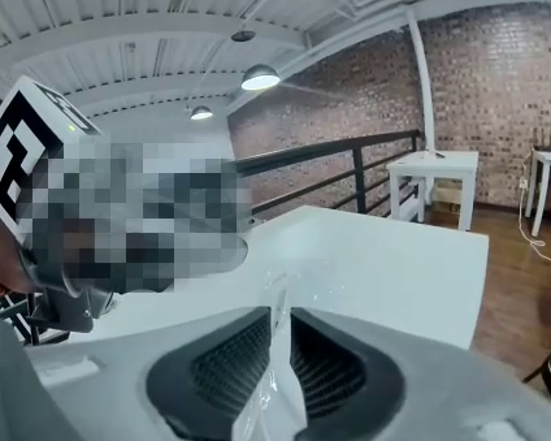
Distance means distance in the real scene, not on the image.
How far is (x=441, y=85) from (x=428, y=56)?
397 mm

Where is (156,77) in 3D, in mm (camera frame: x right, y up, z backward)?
(-2311, 2709, -2894)

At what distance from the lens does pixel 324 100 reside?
2.977 meters

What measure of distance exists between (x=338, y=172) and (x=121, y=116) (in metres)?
5.304

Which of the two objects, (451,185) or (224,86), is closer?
(451,185)

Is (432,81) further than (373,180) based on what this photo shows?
No

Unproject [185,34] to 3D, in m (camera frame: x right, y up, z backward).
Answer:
(-1.084, 2.164, -1.630)

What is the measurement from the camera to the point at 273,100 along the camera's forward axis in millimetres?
3894

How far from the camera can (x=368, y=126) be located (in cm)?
259.7

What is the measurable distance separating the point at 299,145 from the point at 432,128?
2.488 meters

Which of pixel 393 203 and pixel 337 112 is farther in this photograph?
pixel 337 112

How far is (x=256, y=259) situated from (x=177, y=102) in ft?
19.145

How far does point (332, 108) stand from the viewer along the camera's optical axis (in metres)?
2.941

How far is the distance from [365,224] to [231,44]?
376.6 centimetres

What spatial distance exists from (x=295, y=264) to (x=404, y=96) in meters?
2.855

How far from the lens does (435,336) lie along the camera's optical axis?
190 mm

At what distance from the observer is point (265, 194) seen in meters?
5.493

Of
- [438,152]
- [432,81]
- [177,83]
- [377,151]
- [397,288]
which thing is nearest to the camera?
[397,288]

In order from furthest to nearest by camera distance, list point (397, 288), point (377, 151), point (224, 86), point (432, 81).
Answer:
1. point (224, 86)
2. point (377, 151)
3. point (432, 81)
4. point (397, 288)

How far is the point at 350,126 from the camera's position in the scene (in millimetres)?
2832

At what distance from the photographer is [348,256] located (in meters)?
0.412

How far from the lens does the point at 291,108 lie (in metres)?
3.595

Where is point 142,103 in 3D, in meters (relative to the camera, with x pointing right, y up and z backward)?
(-3.401, 2.911, -3.937)
